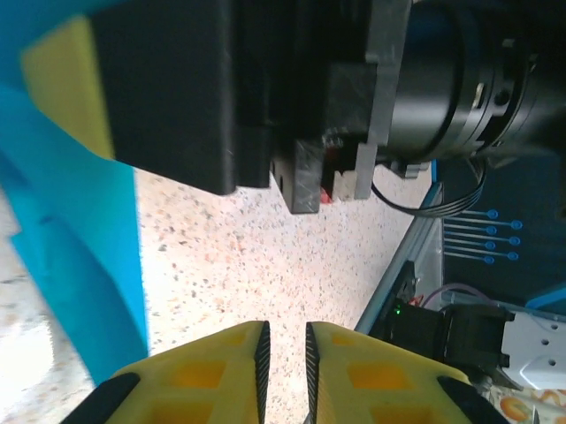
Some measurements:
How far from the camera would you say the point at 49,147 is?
around 4.8 inches
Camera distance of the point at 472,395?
around 2.3 inches
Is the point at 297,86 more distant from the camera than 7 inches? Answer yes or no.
no
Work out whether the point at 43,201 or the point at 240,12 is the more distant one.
the point at 43,201
